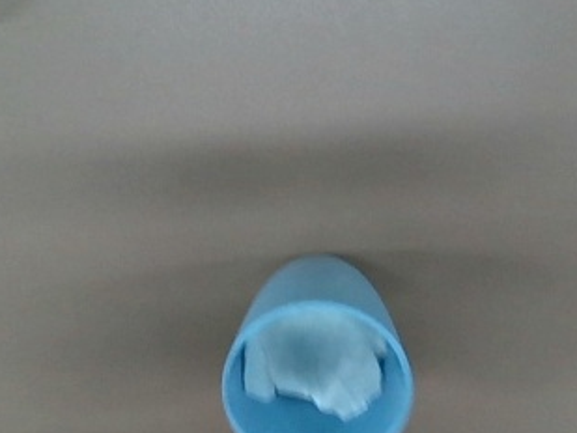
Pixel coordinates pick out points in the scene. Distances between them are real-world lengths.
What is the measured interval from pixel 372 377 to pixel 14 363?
0.692ft

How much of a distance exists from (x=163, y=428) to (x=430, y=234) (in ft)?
0.627

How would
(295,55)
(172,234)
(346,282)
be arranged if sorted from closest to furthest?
1. (346,282)
2. (295,55)
3. (172,234)

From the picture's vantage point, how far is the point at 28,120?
1.229 feet

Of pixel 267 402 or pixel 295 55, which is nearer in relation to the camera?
pixel 267 402

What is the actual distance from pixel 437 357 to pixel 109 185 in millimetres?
202

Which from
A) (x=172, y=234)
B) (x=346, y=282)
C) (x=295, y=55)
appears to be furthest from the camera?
(x=172, y=234)

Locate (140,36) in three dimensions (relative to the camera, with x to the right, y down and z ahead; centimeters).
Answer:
(-7.2, -8.8, 36.2)

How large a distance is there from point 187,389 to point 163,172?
12.6cm

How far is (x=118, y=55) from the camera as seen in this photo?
0.365m

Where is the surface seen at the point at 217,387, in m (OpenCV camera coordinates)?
(-0.041, 0.098, 0.411)

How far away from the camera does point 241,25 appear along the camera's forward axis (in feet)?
1.178

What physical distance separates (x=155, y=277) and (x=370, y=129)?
5.49 inches

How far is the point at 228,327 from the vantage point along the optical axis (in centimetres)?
40.1

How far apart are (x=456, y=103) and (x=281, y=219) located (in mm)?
107

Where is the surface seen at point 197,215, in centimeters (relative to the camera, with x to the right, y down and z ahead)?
(-4.8, 0.0, 38.4)

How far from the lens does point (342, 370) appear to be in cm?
33.7

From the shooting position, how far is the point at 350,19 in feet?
1.170

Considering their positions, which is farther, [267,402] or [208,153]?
[208,153]

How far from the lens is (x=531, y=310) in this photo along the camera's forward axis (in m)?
0.391

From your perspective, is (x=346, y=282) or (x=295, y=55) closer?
(x=346, y=282)

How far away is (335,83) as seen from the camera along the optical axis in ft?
1.196

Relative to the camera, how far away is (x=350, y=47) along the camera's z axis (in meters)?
0.360
